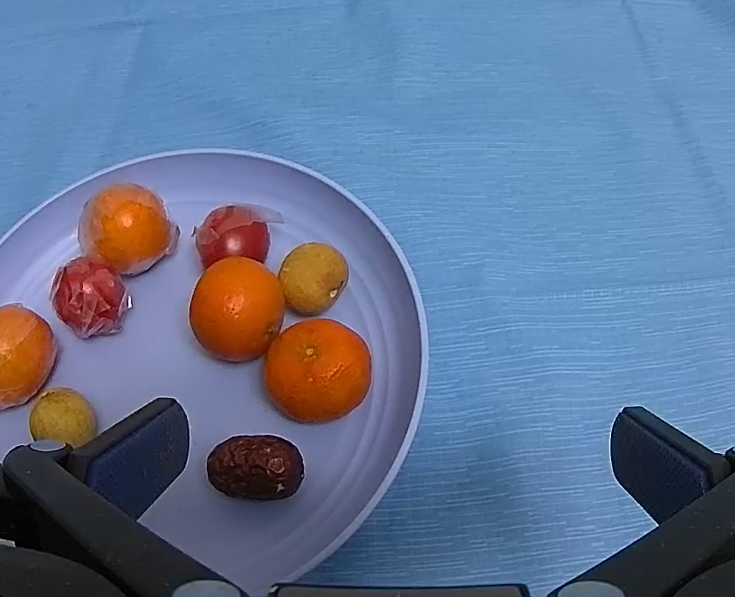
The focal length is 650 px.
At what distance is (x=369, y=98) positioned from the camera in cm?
32.6

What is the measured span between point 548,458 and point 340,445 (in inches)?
2.86

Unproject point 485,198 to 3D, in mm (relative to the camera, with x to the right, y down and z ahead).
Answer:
(53, -44, 286)

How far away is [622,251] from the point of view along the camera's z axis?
10.49 inches

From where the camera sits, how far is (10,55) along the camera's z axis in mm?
376

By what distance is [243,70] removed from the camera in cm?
34.5

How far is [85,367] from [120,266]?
0.044 meters

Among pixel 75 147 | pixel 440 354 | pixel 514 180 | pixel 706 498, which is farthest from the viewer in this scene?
pixel 75 147

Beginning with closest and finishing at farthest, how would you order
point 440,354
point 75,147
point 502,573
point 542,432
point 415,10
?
point 502,573 < point 542,432 < point 440,354 < point 75,147 < point 415,10

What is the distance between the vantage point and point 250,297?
0.739 feet

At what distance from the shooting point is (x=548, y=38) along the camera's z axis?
0.348 meters

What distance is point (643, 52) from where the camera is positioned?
1.112 feet

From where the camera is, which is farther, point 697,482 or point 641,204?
point 641,204

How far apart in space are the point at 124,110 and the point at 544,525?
0.296 m

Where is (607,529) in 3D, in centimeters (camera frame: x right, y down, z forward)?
(8.1, 8.0, 20.4)

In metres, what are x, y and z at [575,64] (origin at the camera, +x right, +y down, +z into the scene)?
(0.115, -0.130, 0.335)

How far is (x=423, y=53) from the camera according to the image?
0.343 metres

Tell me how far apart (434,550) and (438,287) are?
0.105 meters

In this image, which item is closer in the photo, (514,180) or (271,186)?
(271,186)

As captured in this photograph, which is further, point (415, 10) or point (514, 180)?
point (415, 10)

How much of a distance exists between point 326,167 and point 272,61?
3.61 inches

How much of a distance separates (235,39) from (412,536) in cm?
29.3

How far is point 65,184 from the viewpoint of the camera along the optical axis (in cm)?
30.9
